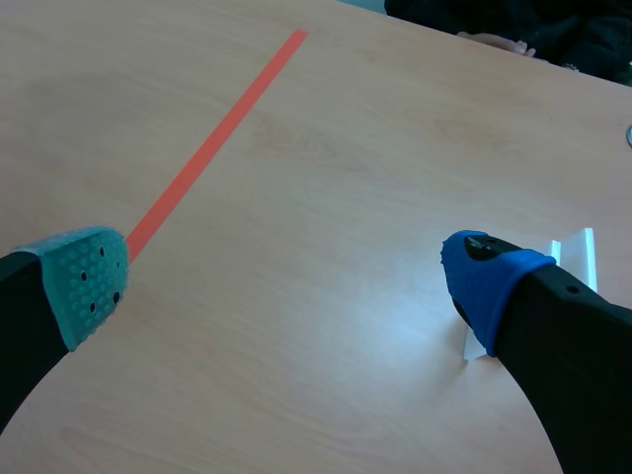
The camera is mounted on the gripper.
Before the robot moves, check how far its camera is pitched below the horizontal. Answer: 61°
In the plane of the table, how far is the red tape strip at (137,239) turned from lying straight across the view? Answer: 66°
